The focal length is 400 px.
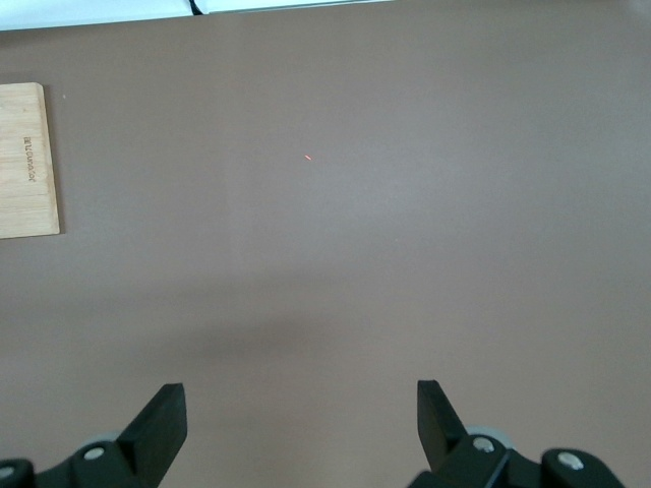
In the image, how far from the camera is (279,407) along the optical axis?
25.70 inches

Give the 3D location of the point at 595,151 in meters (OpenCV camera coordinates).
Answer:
(0.435, -0.152, 0.634)

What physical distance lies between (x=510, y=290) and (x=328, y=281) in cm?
30.0

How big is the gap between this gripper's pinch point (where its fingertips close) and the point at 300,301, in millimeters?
482

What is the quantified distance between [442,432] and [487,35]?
0.678 metres

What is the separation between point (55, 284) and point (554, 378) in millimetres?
842

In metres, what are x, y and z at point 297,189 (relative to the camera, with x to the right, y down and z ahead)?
(-0.049, -0.090, 0.634)

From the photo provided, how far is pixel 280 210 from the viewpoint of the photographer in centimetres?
63.6

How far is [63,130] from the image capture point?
24.66 inches

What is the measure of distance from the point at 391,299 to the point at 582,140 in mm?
403

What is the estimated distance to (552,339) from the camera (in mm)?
650

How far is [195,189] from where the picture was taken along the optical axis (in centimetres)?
63.3

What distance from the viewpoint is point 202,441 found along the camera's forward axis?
65.5cm

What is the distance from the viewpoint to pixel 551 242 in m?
0.641

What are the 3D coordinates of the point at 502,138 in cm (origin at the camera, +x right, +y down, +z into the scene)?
(28.2, -17.3, 63.2)

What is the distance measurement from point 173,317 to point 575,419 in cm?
69.3

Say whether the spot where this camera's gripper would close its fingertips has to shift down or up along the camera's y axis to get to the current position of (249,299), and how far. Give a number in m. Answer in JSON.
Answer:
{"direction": "down", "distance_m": 0.028}

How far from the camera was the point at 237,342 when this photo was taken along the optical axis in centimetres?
64.7

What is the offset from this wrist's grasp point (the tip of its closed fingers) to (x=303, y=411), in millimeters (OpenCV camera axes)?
(-30, 216, 490)

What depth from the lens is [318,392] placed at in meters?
0.652

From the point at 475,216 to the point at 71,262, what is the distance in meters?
0.663

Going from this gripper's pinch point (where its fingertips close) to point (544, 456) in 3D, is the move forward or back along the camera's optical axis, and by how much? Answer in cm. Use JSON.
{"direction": "back", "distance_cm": 6.4}
